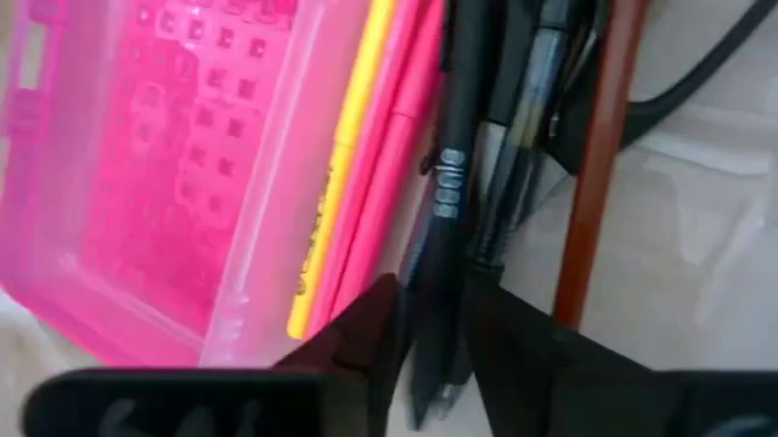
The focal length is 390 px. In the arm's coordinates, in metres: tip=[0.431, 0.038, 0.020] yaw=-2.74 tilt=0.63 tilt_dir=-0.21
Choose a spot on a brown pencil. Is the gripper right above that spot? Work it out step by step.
Brown pencil: pixel (602, 146)
Going straight down, the gripper lands at: (430, 286)
Offset right in the picture ≈ 0.043 m
Offset up in the picture ≈ 0.034 m
Picture right, in the arm's axes = (cos(yaw), sin(yaw)) = (cos(-2.74), sin(-2.74)) = (-0.920, -0.391)
Picture up, in the arm's axes = (-sin(yaw), cos(yaw)) = (0.391, -0.920)
Move = offset right * picture right + offset up * picture up = 0.043 * (-0.920, -0.391) + 0.034 * (0.391, -0.920) = (-0.026, -0.048) m
Goal = tip + move = (0.431, 0.038) + (-0.026, -0.048) = (0.405, -0.010) m
Distance to move = sqrt((-0.026)^2 + (-0.048)^2) = 0.055 m
Lined up (within 0.02 m)? 0.055 >= 0.02, so no
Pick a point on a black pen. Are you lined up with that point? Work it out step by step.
Black pen: pixel (447, 182)
Going straight down, the gripper lands at: (430, 286)
Offset right in the picture ≈ 0.009 m
Offset up in the picture ≈ 0.028 m
Picture right, in the arm's axes = (cos(yaw), sin(yaw)) = (cos(-2.74), sin(-2.74)) = (-0.920, -0.391)
Picture up, in the arm's axes = (-sin(yaw), cos(yaw)) = (0.391, -0.920)
Move = offset right * picture right + offset up * picture up = 0.009 * (-0.920, -0.391) + 0.028 * (0.391, -0.920) = (0.003, -0.029) m
Goal = tip + move = (0.431, 0.038) + (0.003, -0.029) = (0.434, 0.009) m
Distance to move = sqrt(0.003^2 + (-0.029)^2) = 0.029 m
Lined up (within 0.02 m)? 0.029 >= 0.02, so no
